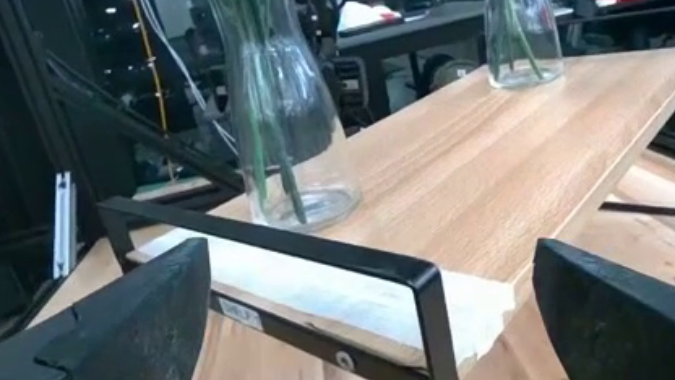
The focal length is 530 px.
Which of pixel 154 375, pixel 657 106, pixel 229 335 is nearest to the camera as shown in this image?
pixel 154 375

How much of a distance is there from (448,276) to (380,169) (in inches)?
5.22

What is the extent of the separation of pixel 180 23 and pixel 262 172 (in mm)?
4266

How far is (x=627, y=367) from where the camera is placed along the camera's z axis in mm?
79

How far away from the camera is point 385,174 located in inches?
12.01

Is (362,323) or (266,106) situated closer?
(362,323)

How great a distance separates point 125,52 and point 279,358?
4352mm

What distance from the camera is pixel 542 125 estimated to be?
0.321m

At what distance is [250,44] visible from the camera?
0.236 m

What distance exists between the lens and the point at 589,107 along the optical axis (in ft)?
1.090

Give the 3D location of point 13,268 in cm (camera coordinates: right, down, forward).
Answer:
(-50.9, 12.3, 81.9)

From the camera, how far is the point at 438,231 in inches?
8.89

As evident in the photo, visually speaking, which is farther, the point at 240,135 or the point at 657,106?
the point at 657,106

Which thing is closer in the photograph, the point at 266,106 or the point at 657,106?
the point at 266,106

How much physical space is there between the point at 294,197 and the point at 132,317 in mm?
185

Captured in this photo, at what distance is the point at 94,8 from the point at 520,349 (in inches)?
181.84

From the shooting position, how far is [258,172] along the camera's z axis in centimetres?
25.5

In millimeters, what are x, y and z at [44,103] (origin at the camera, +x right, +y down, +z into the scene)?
(-414, -123, 730)

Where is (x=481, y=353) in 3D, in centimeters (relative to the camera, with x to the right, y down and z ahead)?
(4.4, 5.0, 16.3)

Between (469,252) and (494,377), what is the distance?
0.179m

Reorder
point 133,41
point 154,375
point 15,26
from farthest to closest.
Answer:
point 133,41 → point 15,26 → point 154,375

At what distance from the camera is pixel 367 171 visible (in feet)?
1.045

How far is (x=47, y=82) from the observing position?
0.726m
